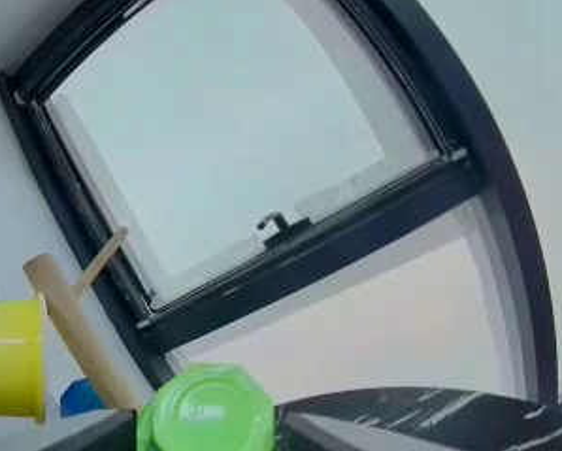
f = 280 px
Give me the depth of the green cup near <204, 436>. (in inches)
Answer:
3.3 in
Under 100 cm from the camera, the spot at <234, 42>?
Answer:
yes
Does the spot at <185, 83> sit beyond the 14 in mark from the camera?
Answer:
yes
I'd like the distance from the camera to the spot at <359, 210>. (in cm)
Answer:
62.5 cm
